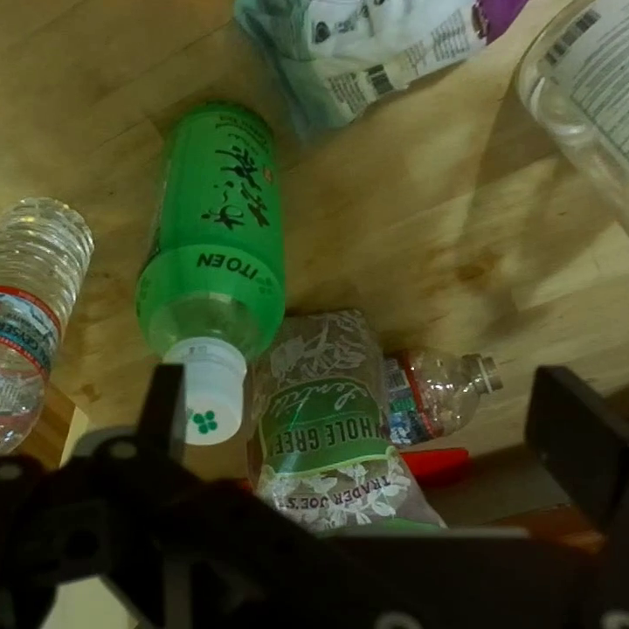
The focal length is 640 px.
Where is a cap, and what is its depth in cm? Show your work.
Pixel: (216, 393)
Edges: (199, 337), (225, 440)
Span in the image = √((225 - 199)² + (440 - 337)²) = 106 px
True span ≈ 3.9 cm
Depth = focal length · true span / span in the image = 640 · 3.9 / 106 = 23.5 cm
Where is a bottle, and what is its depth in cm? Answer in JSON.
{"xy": [220, 210], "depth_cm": 27.6}
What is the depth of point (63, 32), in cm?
34.5
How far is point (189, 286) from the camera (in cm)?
24.9
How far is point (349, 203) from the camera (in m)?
0.41
